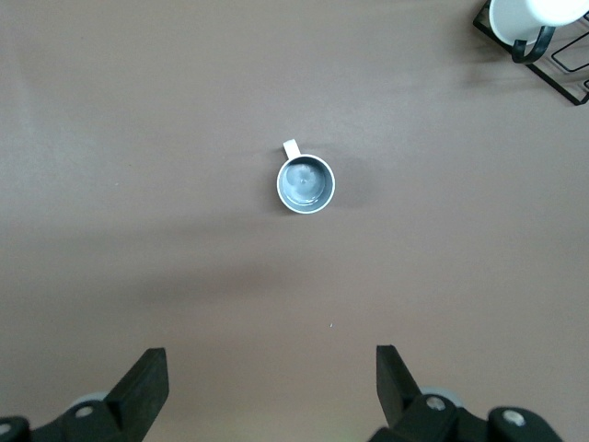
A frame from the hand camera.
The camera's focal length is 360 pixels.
Should the hand be moved left or right to match up with the cup at (306, 183)?
right

Give the along-axis distance from the fingertip plane to the cup at (306, 183). (in centimeters) Roughly is fine.
roughly 44 centimeters

Find how much the cup at (306, 183) is above or below the end effector axis, per the wrist camera. (in centimeters) Roughly is fine.
7 centimeters up

